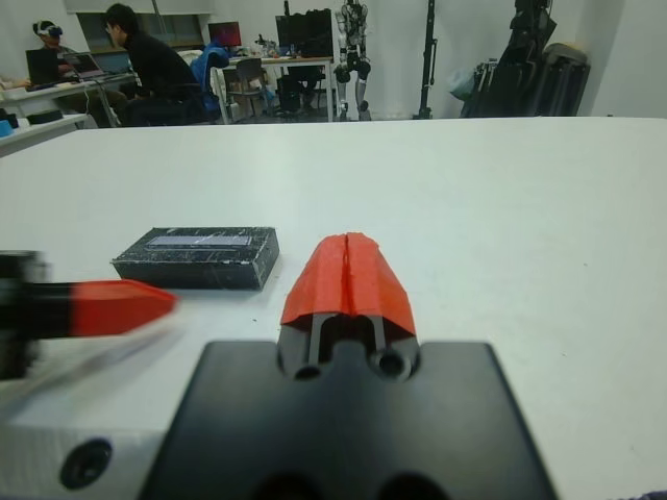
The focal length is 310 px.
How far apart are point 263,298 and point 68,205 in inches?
13.58

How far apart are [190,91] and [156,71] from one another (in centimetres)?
22.5

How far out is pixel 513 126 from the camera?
56.2cm

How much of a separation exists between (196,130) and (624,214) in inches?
29.13

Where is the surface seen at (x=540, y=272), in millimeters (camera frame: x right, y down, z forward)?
(147, 2, 232)

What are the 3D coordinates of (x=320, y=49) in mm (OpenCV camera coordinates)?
(-246, -2339, 3287)

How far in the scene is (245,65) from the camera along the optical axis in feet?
10.680

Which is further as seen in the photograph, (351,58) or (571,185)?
(351,58)

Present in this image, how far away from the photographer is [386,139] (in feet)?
1.787

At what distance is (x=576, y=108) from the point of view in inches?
96.00

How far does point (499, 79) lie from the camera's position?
1869 mm

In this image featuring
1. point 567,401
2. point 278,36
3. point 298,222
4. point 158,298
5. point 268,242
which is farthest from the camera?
point 278,36

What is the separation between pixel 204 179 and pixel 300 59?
3.402m

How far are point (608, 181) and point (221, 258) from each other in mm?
423

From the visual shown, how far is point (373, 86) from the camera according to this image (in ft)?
11.055

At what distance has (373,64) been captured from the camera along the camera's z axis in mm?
3243

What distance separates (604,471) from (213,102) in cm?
302.5

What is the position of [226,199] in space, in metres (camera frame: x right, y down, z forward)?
(-0.139, -0.084, 0.371)

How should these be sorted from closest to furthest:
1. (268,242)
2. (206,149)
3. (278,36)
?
(268,242) → (206,149) → (278,36)

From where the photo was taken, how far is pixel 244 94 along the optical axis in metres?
3.489

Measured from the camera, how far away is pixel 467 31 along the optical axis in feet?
9.125

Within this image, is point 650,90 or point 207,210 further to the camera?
point 650,90

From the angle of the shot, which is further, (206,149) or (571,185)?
(206,149)
